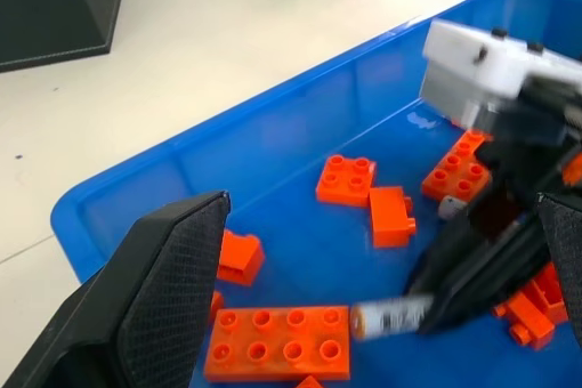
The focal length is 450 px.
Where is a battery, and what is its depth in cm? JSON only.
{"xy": [396, 315], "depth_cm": 18.5}
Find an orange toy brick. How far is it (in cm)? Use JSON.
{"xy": [298, 341], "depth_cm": 18.6}
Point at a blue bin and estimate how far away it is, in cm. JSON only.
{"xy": [460, 386], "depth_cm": 18.0}
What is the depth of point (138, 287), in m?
0.063
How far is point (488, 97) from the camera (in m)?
0.132
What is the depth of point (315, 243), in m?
0.238
